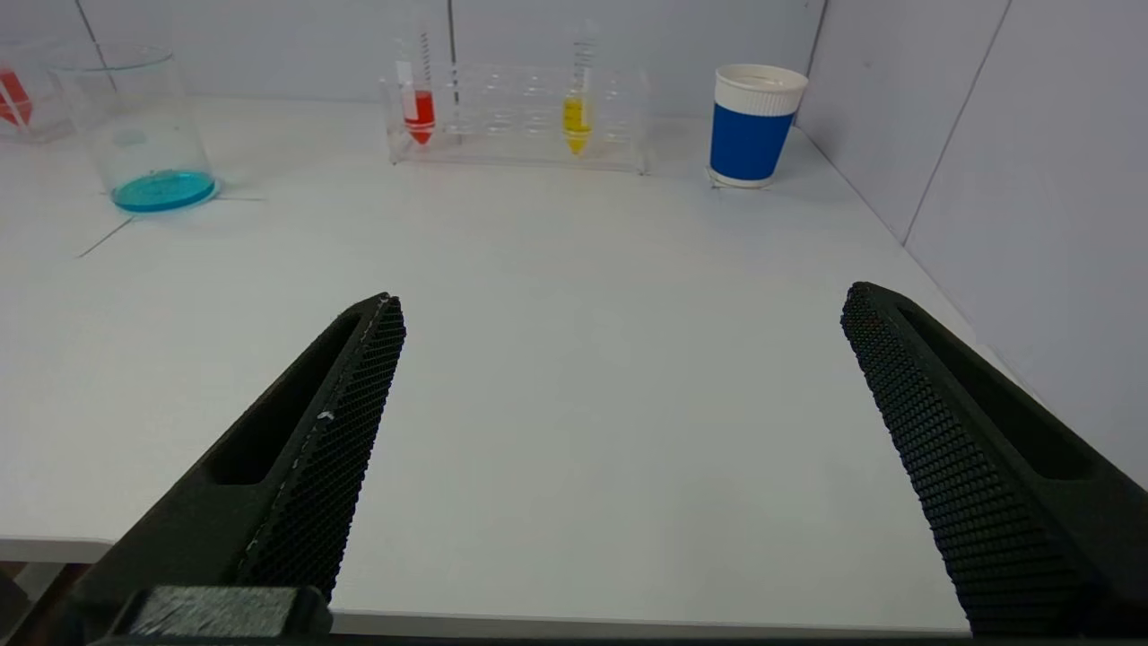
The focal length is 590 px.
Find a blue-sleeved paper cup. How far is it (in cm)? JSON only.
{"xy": [759, 91], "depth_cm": 46.6}
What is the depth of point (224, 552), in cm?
6.6
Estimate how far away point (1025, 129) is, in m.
0.33
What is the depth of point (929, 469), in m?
0.09
